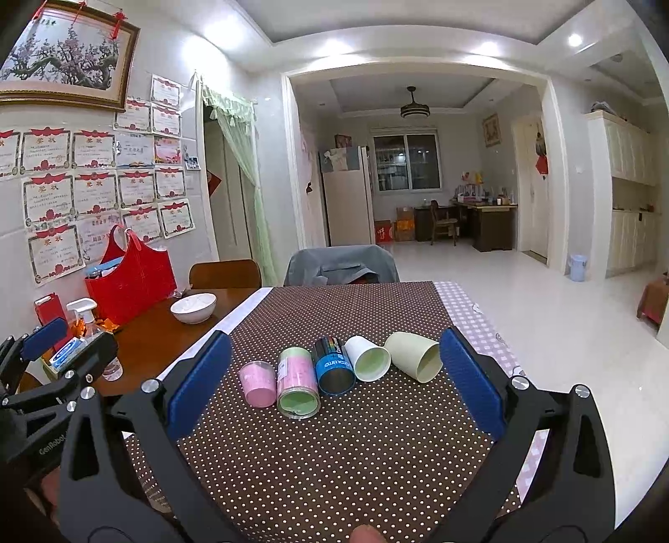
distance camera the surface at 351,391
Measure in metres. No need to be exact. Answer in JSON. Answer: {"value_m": 0.4}
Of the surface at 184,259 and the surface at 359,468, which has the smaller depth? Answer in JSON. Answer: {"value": "surface at 359,468"}
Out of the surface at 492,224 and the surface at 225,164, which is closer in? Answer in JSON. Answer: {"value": "surface at 225,164"}
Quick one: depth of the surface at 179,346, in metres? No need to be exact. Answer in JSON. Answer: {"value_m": 0.6}
